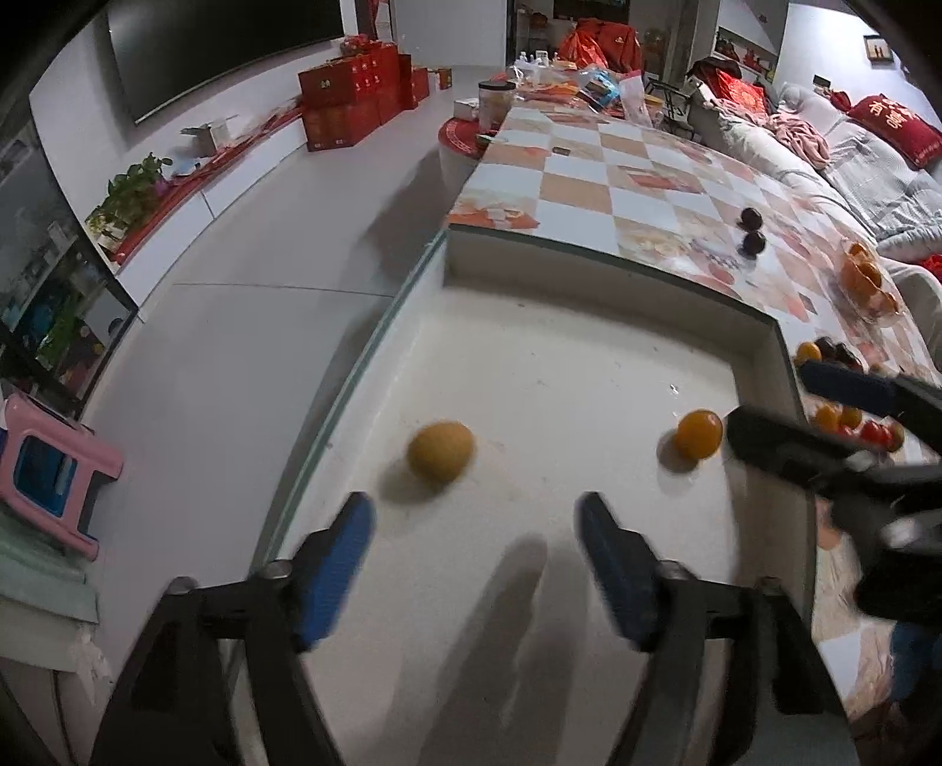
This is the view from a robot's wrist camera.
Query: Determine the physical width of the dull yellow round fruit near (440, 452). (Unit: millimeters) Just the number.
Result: 27
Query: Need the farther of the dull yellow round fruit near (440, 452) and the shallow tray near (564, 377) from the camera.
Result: shallow tray
